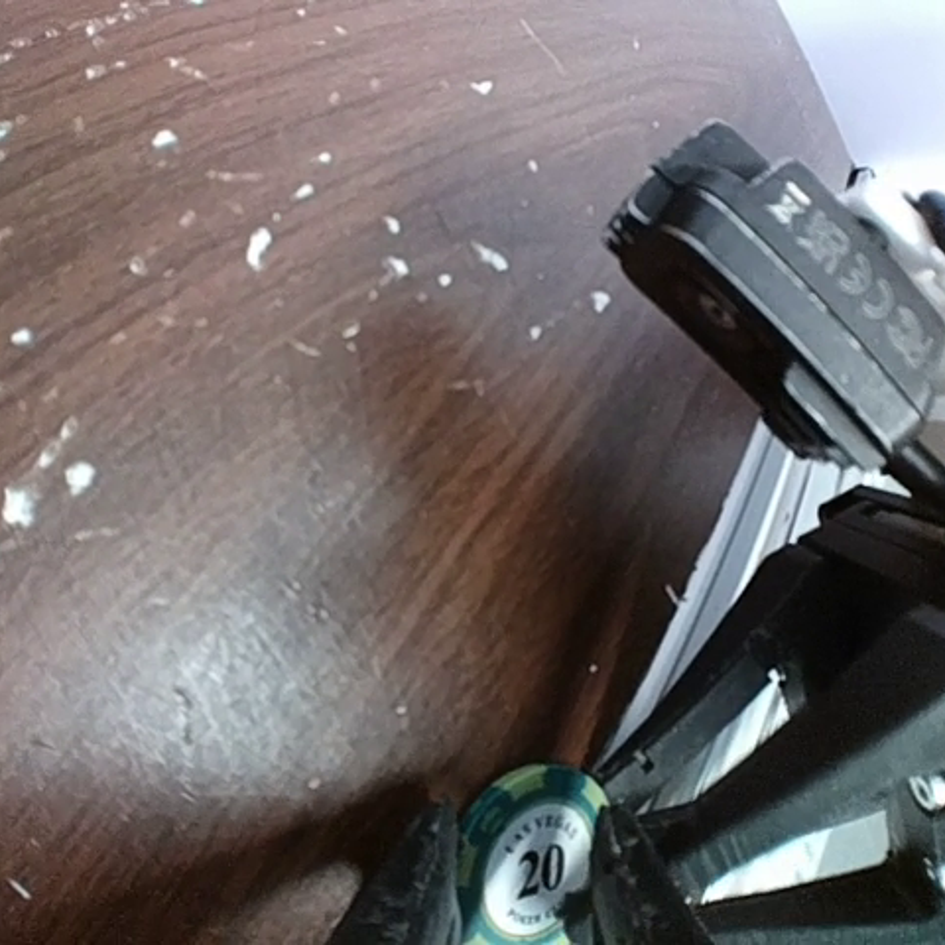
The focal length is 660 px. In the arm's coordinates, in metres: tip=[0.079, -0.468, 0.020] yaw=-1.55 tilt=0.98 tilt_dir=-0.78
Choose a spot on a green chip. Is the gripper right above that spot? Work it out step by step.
Green chip: at (530, 825)
Spot straight below the gripper: (488, 824)
Gap right in the image ≈ 0.009 m
Gap up in the image ≈ -0.001 m
Image right, in the arm's axes = (cos(yaw), sin(yaw)) = (cos(-1.55), sin(-1.55)) = (0.021, -1.000)
Image up, in the arm's axes = (-sin(yaw), cos(yaw)) = (1.000, 0.021)
Move = gap right × image right + gap up × image up = 0.009 × (0.021, -1.000) + (-0.001) × (1.000, 0.021) = (-0.001, -0.009) m
New position = tip + move = (0.079, -0.468) + (-0.001, -0.009) = (0.078, -0.477) m
Distance to move = √((-0.001)² + (-0.009)²) = 0.009 m
Lined up (within 0.02 m)? 0.009 < 0.02, so yes
